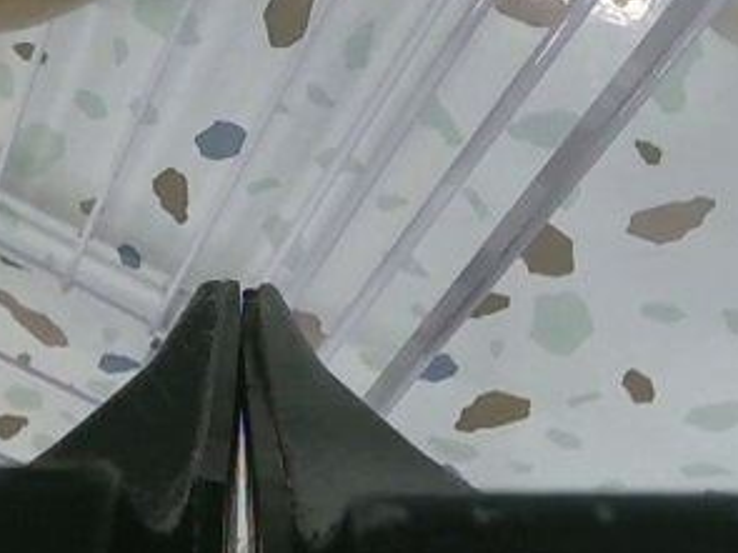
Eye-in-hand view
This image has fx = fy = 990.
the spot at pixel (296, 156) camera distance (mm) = 280
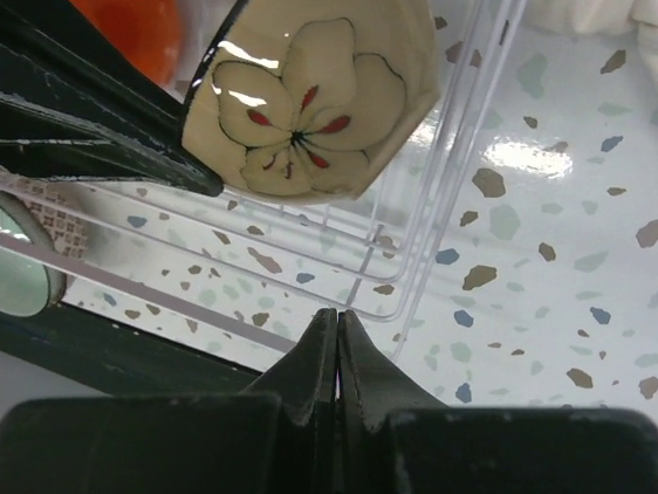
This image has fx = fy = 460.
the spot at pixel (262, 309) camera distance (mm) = 385
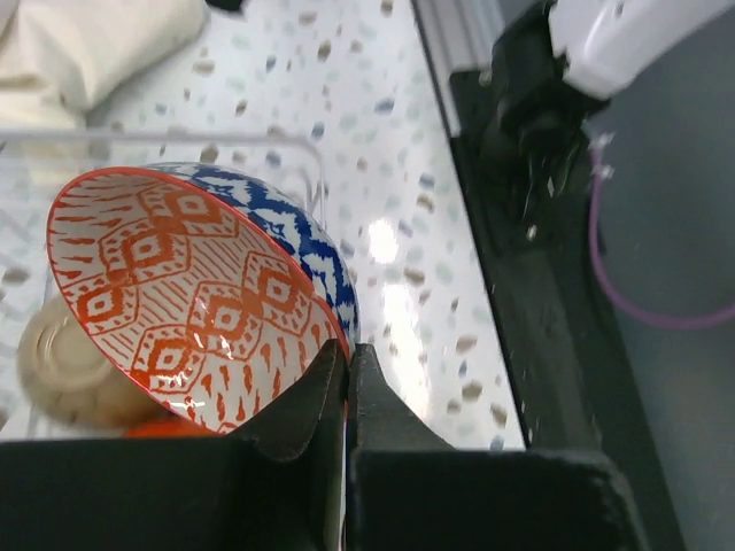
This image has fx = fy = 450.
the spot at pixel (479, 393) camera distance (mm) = 387
